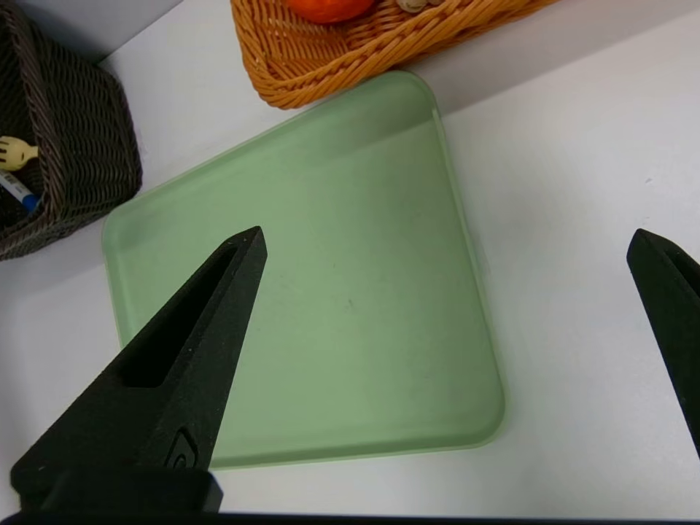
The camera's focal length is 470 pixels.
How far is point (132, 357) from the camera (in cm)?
7.7
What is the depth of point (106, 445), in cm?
6.2
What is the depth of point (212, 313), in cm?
8.7
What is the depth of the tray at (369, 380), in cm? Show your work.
Real size ≈ 27.3 cm
Edge pixels: (257, 138), (335, 456)
Size in pixels = √((335 − 257)² + (456 − 138)²) = 327 px
Distance = focal length × real size ÷ size in pixels = 470 × 27.3 ÷ 327 = 39.2 cm
